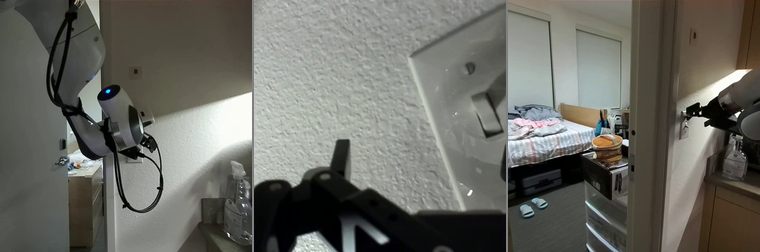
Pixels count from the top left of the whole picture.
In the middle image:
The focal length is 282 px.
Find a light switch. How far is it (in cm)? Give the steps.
Pixel: (487, 113)
Edges: (478, 93), (495, 135)
Span in the image = sqrt((495 - 478)^2 + (135 - 93)^2) = 45 px
True span ≈ 2.6 cm
Depth = focal length * true span / span in the image = 282 * 2.6 / 45 = 16.3 cm
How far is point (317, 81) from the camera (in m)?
0.243
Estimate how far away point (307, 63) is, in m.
0.250
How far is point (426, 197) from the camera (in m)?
0.187
